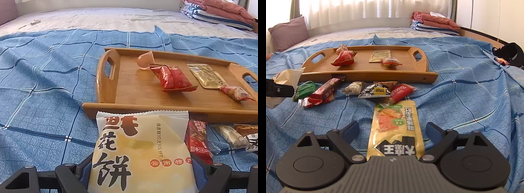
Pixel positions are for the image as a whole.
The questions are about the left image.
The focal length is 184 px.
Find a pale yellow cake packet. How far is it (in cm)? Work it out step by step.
Position in the image: (140, 152)
Edges: (92, 157), (191, 159)
Apparent size = sqrt((191 - 92)^2 + (159 - 157)^2) = 99 px
Actual size: about 7.2 cm
Depth = focal length * actual size / apparent size = 184 * 7.2 / 99 = 13.4 cm
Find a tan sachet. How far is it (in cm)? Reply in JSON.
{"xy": [207, 76], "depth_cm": 39.2}
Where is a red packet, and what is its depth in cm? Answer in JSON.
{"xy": [172, 77], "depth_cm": 30.9}
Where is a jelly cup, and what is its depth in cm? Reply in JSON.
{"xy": [144, 61], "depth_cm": 37.2}
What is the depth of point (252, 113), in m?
0.27
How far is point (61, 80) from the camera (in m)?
0.33
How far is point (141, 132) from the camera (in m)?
0.15
